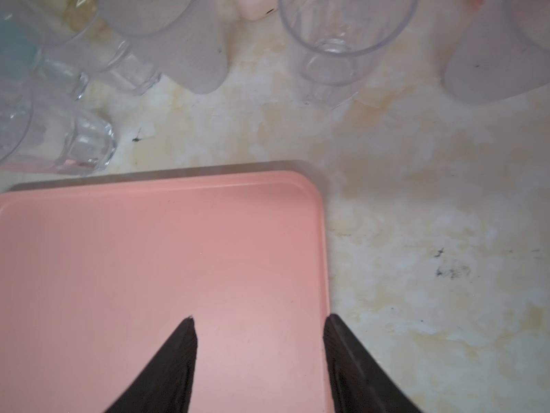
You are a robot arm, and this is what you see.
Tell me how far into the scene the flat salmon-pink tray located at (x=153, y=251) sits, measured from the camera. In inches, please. Roughly 9.2 inches.
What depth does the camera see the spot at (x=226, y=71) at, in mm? Roughly 228 millimetres.
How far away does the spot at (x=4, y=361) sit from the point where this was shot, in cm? Roughly 24.4 centimetres.
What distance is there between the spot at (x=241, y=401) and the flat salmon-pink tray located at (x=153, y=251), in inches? Roughly 6.2 inches.
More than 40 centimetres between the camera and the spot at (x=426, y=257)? No.
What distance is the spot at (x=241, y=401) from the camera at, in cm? Roughly 21.9 centimetres.
